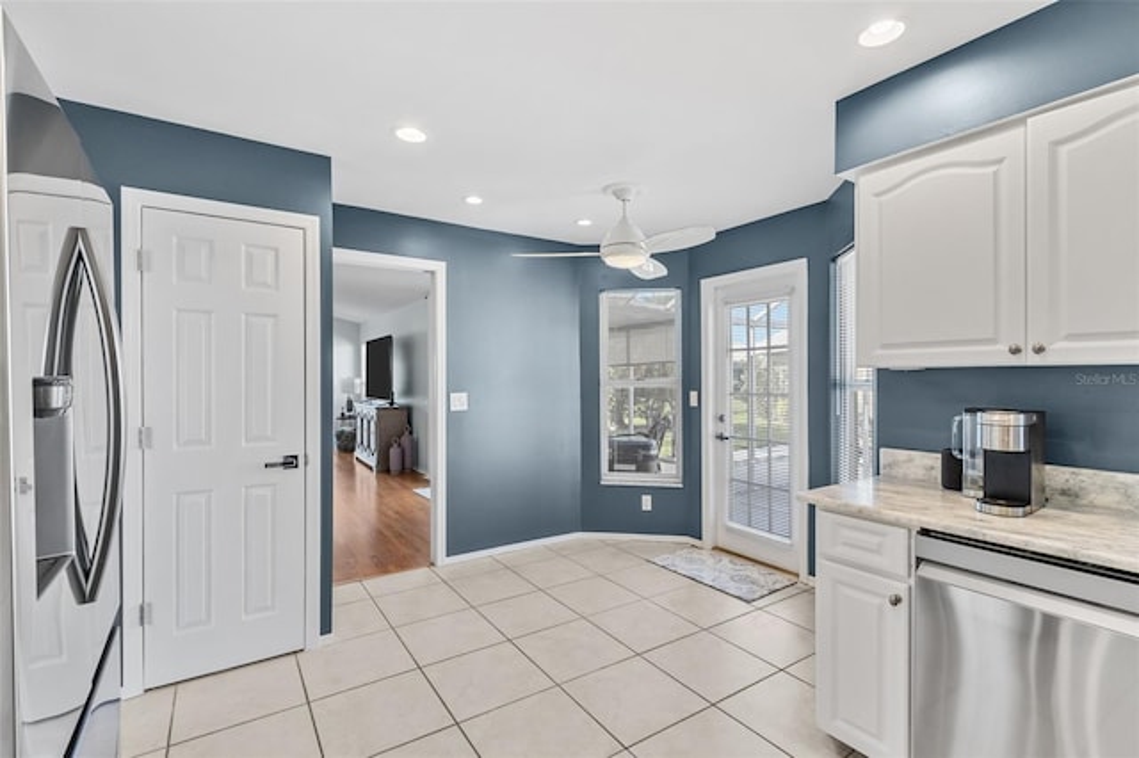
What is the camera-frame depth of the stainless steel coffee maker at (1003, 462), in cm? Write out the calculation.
Opposite edges: (998, 408), (998, 515)
True size parallel to the image plane ~ 33.3 cm
Apparent size = 515 - 408 = 107 px
Focal length ~ 550 px
Distance from the camera = focal length * true size / apparent size = 550 * 33.3 / 107 = 171.2 cm
